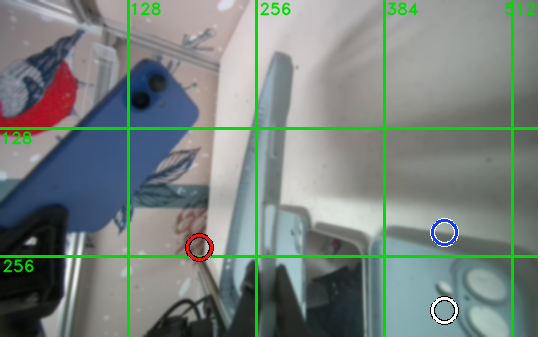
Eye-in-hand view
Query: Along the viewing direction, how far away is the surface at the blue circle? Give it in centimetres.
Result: Somewhere near 11.5 cm.
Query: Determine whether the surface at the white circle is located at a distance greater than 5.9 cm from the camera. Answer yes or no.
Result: Yes
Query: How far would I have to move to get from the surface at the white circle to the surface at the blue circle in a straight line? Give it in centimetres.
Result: 4.2 cm
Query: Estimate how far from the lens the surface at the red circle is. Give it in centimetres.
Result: The camera is 74.6 cm from the surface at the red circle.
